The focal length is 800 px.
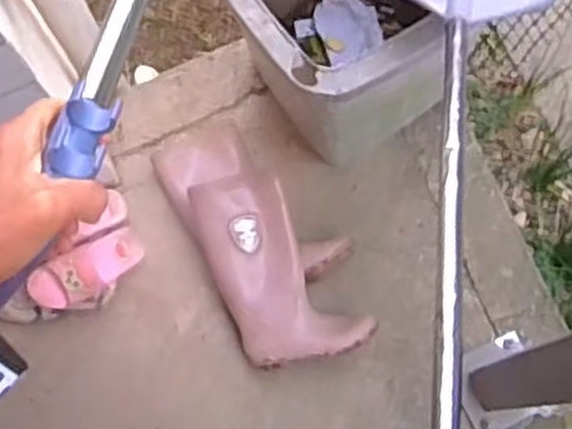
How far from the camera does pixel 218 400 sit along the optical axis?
4.398 ft

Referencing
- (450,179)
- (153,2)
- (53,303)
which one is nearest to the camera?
(450,179)

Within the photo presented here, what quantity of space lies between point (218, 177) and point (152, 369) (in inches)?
13.53

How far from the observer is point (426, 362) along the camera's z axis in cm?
133.1

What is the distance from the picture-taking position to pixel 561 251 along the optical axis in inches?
67.24

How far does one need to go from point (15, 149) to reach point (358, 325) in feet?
3.12

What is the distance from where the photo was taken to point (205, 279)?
1.35 meters

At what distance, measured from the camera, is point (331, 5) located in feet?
4.68

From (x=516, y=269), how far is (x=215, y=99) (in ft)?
1.98

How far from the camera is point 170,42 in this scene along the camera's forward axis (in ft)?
6.09

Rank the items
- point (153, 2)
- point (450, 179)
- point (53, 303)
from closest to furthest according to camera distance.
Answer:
point (450, 179)
point (53, 303)
point (153, 2)

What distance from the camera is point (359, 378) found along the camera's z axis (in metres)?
1.32

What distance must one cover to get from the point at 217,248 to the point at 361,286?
26.2cm

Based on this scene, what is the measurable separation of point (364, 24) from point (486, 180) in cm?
34.1

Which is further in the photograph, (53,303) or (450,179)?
(53,303)

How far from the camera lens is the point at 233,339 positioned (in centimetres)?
133.9

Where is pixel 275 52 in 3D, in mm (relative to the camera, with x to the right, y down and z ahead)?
(-14, -196, 984)

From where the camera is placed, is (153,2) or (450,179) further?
(153,2)

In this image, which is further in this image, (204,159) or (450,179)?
(204,159)

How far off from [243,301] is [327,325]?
14.1 centimetres

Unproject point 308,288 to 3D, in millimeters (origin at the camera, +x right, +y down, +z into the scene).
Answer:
(37, 122, 1305)

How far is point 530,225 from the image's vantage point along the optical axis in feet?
5.74

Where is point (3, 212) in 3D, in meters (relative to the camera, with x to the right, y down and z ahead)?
(-0.139, -0.001, 0.391)
